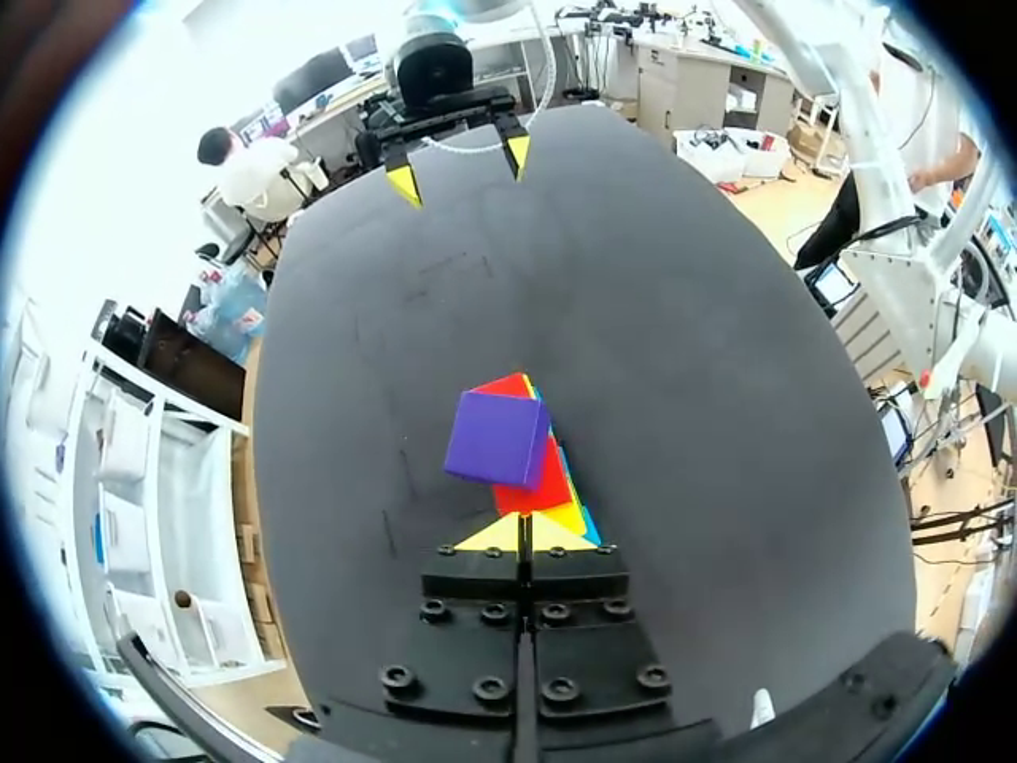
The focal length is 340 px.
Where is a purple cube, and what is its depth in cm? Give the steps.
Position in the image: (499, 429)
Edges: (490, 483), (505, 396)
Apparent span = √((505 − 490)² + (483 − 396)²) = 88 px
Actual span ≈ 3.0 cm
Depth = focal length × actual span ÷ apparent span = 340 × 3.0 ÷ 88 = 11.6 cm
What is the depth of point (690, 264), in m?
0.30
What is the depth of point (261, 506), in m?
0.28
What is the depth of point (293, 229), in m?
0.49
